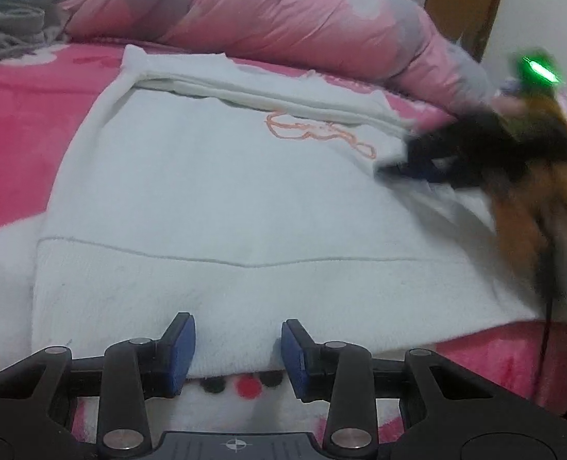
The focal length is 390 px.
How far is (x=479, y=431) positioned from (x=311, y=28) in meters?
0.797

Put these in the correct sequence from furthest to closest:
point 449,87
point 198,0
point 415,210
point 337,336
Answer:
point 449,87 > point 198,0 > point 415,210 > point 337,336

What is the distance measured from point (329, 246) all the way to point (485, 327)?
104mm

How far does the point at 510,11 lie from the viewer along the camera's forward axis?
1628 millimetres

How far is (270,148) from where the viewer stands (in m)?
0.336

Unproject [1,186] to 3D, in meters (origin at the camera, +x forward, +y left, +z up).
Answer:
(0.179, 0.161, 0.027)

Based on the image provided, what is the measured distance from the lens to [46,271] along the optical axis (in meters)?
0.137

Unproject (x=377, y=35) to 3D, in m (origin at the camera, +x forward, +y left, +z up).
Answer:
(0.790, -0.225, 0.444)

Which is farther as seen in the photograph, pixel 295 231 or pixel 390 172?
pixel 390 172

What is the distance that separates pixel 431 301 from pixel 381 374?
11.5 centimetres

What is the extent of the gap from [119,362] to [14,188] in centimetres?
15.9

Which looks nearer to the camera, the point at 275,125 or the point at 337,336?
the point at 337,336

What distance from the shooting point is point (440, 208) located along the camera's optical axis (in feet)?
1.048

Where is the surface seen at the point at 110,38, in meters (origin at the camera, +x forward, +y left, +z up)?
(0.612, 0.315, 0.367)

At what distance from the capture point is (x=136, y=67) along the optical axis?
0.418 meters

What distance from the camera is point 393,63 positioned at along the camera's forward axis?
2.879 feet

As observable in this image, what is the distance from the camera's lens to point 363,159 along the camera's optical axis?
1.257 feet

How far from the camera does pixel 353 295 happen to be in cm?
18.5

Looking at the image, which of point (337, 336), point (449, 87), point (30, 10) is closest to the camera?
point (337, 336)

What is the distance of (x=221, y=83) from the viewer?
443 millimetres

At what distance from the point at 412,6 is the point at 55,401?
1.096 metres

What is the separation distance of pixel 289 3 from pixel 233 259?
682 mm

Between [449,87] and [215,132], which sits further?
[449,87]
